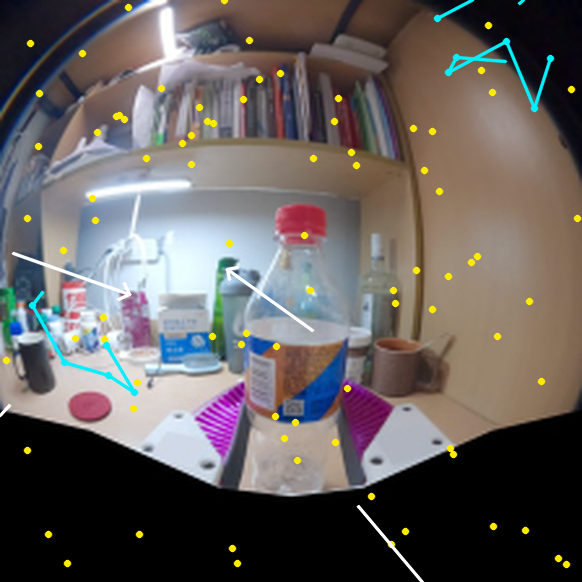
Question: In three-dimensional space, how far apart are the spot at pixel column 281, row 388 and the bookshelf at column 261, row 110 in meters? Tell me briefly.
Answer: Best guess: 0.546 meters.

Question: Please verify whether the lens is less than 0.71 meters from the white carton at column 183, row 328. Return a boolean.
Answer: true

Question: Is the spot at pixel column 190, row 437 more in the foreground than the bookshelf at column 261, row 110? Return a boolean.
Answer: true

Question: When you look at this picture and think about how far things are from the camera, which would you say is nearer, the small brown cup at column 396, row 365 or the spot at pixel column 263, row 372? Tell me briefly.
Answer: the spot at pixel column 263, row 372

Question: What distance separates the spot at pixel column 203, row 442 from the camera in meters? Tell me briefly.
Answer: 0.070 meters or so.

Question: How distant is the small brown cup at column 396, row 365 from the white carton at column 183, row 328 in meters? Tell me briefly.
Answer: 0.461 meters

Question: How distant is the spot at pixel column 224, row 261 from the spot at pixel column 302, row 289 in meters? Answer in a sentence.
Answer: I'd say 0.478 meters.

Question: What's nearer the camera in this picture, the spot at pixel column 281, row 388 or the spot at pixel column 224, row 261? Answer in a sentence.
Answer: The spot at pixel column 281, row 388 is nearer.

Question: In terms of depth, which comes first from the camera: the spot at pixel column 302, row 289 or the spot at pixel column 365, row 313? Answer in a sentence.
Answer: Pretty sure it's the spot at pixel column 302, row 289.

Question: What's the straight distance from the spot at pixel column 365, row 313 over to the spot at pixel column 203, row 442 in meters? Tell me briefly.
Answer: ~0.490 meters

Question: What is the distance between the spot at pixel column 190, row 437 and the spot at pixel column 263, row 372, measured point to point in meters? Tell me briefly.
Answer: ~0.046 meters

